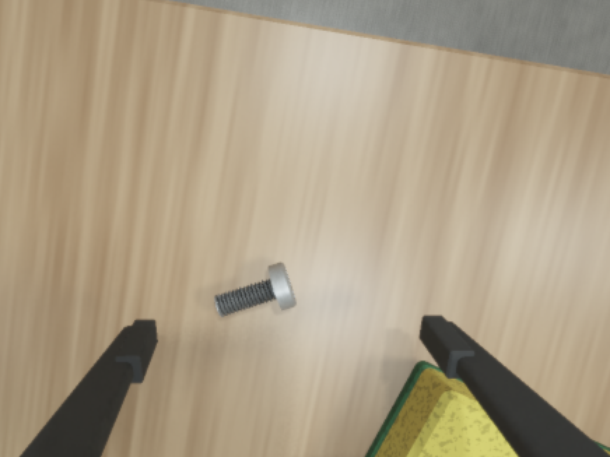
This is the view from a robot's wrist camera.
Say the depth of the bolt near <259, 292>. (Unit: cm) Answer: 13.6 cm
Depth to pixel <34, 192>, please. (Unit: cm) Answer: 14.1 cm
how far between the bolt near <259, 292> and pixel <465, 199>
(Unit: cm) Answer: 7.4 cm
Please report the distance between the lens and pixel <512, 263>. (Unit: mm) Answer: 152 mm
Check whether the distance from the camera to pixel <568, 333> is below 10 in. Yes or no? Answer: yes
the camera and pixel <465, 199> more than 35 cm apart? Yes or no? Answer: no
